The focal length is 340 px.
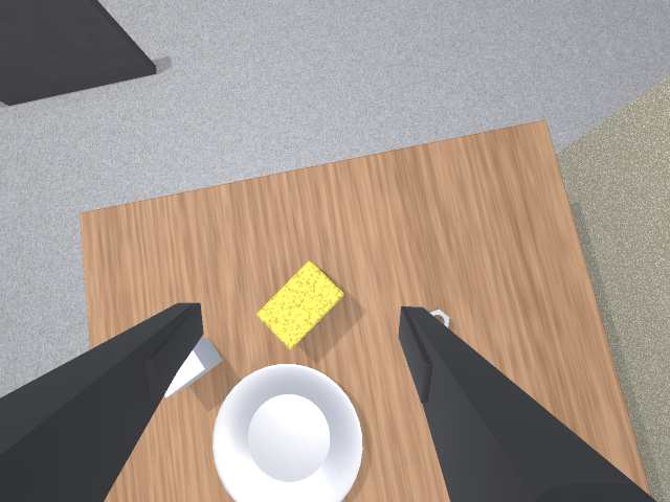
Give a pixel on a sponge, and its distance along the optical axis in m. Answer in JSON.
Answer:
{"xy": [300, 304], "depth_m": 0.374}

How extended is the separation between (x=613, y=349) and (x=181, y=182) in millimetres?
1278

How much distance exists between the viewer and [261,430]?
1.299 ft

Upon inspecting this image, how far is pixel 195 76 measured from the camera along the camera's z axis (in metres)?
1.26

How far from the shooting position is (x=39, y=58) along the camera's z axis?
43.65 inches

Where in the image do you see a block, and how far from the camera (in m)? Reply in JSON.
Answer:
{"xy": [195, 366], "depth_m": 0.365}

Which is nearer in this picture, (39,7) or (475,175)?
(475,175)

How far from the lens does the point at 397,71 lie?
1211mm

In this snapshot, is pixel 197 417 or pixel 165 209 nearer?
pixel 197 417

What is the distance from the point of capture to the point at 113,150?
1.25m

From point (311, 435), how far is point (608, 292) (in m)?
0.52

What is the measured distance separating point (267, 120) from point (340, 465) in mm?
1134

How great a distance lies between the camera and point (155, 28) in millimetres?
1300

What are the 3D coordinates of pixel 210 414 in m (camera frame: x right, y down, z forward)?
(-0.150, 0.198, 0.406)

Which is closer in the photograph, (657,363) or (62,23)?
(657,363)

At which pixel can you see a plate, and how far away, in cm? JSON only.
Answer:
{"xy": [287, 437], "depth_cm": 39.3}

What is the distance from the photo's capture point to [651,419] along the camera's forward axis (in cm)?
50.8

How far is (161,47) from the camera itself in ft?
4.22

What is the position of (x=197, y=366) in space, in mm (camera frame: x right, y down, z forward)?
(-149, 125, 365)

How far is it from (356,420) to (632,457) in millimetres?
305
